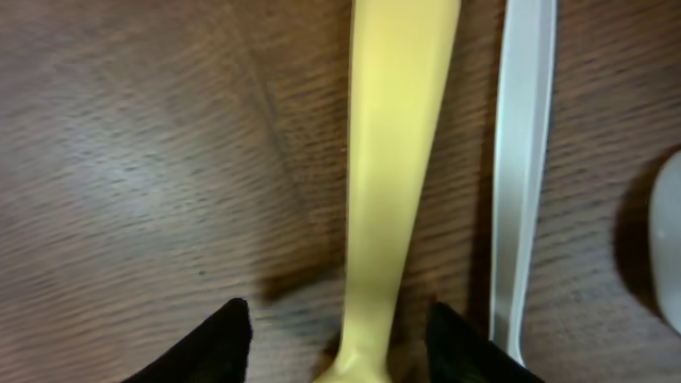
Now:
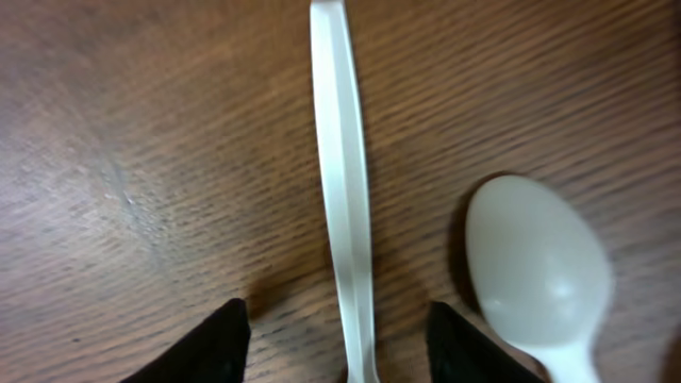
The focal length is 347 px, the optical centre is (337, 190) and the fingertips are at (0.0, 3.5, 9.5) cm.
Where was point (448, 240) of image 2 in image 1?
[620, 210]
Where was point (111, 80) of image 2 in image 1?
[281, 3]
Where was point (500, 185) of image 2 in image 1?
out of view
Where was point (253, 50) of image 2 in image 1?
out of view
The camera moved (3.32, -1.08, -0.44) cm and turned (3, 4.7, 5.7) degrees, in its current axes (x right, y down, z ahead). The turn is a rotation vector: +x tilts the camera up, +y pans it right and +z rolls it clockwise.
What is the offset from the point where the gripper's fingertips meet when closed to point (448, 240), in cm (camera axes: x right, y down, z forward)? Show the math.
Same point in image 1: (620, 210)
Lens distortion: small
With the camera's turn undone = (620, 210) rotated by (-3, -4.7, -5.7) degrees = (577, 201)
Parallax in x = 577 - 448 = 129 px
Pixels from centre = 577 - 337 = 240 px
Depth = (focal length * move right - pixels from centre * move ahead) / parallax = (347 * 3.32 - 240 * (-0.44)) / 129 = (1152.04 - (-105.6)) / 129 = 1257.64 / 129 = 9.7 cm
Right of the camera = (x - centre x) * depth / focal length = (448 - 337) * 9.7 / 347 = 3.1 cm
Down from the camera = (y - centre y) * depth / focal length = (240 - 190) * 9.7 / 347 = 1.4 cm
From the fingertips = (right, down, depth) - fingertips = (3.1, 1.4, 9.7) - (0.0, 3.5, 9.5) = (3.1, -2.1, 0.2) cm
Between the fingers? maybe
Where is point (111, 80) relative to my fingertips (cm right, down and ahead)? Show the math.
Same point in image 1: (281, 3)
Lens distortion: small
With the camera's turn undone = (281, 3) rotated by (-3, -4.7, -5.7) degrees = (236, 30)
Parallax in x = 236 - 111 = 125 px
Pixels from centre = 236 - 337 = -101 px
Depth = (focal length * move right - pixels from centre * move ahead) / parallax = (347 * 3.32 - (-101) * (-0.44)) / 125 = (1152.04 - 44.44) / 125 = 1107.6 / 125 = 8.9 cm
Right of the camera = (x - centre x) * depth / focal length = (111 - 337) * 8.9 / 347 = -5.8 cm
Down from the camera = (y - centre y) * depth / focal length = (80 - 190) * 8.9 / 347 = -2.8 cm
From the fingertips = (right, down, depth) - fingertips = (-5.8, -2.8, 8.9) - (0.0, 3.5, 9.5) = (-5.8, -6.3, -0.6) cm
Between the fingers? no
